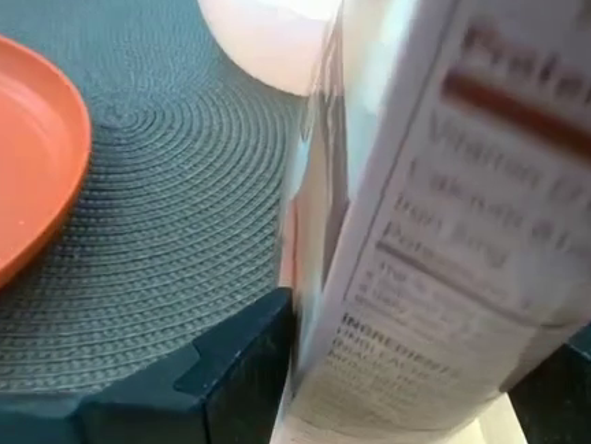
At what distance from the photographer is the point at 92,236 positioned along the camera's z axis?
0.211 meters

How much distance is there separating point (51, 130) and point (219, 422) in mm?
223

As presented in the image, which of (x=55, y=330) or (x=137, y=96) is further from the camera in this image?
(x=137, y=96)

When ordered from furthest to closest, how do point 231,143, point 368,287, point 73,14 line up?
point 73,14
point 231,143
point 368,287

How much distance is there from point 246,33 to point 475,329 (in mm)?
254

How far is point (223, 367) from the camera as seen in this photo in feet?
0.220

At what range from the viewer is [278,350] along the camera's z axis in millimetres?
91

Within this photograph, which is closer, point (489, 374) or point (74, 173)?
point (489, 374)

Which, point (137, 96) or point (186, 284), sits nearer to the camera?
point (186, 284)

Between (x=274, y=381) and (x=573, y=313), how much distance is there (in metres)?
0.056

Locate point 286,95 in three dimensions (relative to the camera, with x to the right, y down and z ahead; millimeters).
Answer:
(-5, -86, 304)

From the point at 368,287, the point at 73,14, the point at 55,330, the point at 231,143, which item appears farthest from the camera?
the point at 73,14

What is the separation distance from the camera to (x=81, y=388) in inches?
6.62

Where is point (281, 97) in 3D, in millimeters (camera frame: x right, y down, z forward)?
(-9, -83, 301)

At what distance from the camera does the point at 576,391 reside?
0.217 ft

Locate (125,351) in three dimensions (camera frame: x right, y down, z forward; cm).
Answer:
(-6.5, 5.0, 17.9)

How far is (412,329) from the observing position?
0.243ft

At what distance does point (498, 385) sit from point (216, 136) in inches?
8.75

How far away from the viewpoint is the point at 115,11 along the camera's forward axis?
33.8cm

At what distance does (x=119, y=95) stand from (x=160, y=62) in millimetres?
43

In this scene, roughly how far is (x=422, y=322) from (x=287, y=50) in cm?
23.4

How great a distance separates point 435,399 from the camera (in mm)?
85

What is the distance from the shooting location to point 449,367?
0.254 ft
